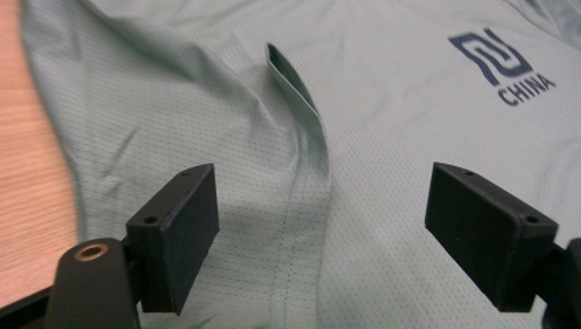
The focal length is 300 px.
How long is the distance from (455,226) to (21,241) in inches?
5.85

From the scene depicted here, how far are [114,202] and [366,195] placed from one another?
11.4 centimetres

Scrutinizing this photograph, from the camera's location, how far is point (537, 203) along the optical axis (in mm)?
182

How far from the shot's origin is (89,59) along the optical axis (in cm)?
15.1

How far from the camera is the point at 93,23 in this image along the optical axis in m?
0.159

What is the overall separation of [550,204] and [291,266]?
174mm

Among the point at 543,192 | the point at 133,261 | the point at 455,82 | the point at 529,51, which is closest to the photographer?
the point at 133,261

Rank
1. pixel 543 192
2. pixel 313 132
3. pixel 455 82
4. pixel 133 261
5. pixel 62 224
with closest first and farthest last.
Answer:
1. pixel 133 261
2. pixel 62 224
3. pixel 313 132
4. pixel 543 192
5. pixel 455 82

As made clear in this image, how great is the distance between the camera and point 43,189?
4.68 inches

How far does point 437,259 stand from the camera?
0.476 feet

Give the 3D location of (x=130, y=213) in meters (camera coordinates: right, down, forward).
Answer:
(-0.062, 0.019, 0.114)

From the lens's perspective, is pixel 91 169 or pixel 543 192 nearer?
pixel 91 169

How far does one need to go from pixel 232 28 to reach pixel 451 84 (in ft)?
0.534

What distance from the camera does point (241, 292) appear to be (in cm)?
11.3

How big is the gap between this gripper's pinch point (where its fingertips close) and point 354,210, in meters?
0.042

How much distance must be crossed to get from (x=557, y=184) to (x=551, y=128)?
0.185 ft

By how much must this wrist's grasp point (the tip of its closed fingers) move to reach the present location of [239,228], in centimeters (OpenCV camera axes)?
(-3.1, 1.9, 1.0)

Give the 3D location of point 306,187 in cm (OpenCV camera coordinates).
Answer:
(0.7, 1.0, 13.6)

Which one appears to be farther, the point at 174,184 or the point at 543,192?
the point at 543,192

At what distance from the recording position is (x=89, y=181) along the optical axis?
0.380 feet

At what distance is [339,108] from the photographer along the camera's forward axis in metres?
0.179

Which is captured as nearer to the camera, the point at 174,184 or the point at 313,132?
the point at 174,184

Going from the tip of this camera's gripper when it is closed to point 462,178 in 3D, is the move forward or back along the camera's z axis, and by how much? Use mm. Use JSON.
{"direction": "back", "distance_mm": 29}

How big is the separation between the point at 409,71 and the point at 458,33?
0.091 metres

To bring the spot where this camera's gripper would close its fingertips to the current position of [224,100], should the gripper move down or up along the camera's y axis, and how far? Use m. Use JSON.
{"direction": "up", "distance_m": 0.042}

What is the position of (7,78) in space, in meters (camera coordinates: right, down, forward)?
(-0.133, -0.040, 0.139)

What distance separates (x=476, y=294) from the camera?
0.141 meters
